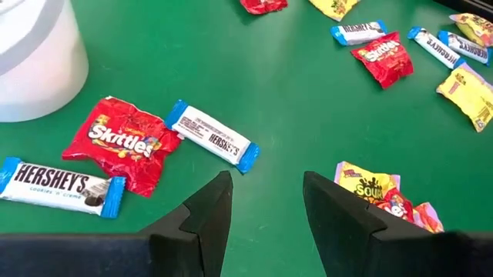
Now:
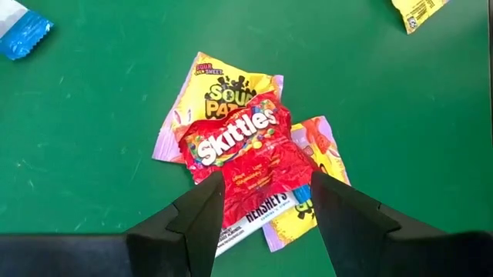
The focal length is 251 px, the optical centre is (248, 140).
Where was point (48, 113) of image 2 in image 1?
[263, 206]
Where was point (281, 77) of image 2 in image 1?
[398, 176]
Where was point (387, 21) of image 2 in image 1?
[459, 124]
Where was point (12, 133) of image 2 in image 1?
[247, 219]
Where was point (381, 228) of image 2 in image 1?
on the gripper
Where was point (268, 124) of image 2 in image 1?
[402, 213]
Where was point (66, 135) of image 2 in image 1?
[274, 220]
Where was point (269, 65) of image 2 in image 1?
[384, 165]
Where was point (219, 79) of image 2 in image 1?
[360, 180]
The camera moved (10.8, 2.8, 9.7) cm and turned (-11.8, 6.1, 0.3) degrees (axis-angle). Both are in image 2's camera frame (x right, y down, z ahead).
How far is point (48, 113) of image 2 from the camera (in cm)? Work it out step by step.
In image 1: (263, 206)
Lens distortion: small
With the camera's turn undone = (263, 206) rotated by (11.8, -6.1, -0.3) degrees = (236, 153)
Parallax in x = 236 − 48 = 188 px
Pixels from centre = 236 − 248 = -12 px
Depth = (focal length × move right − pixels from centre × move ahead) ÷ parallax = (251 × 10.8 − (-12) × 9.7) ÷ 188 = (2710.8 − (-116.4)) ÷ 188 = 2827.2 ÷ 188 = 15.0 cm
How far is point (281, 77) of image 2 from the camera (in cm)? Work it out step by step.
In image 1: (398, 176)
Lens distortion: small
With the camera's turn undone = (398, 176) rotated by (11.8, -6.1, -0.3) degrees = (363, 123)
Parallax in x = 363 − 281 = 82 px
Pixels from centre = 363 − 248 = 115 px
Depth = (focal length × move right − pixels from centre × move ahead) ÷ parallax = (251 × 10.8 − 115 × 9.7) ÷ 82 = (2710.8 − 1115.5) ÷ 82 = 1595.3 ÷ 82 = 19.5 cm
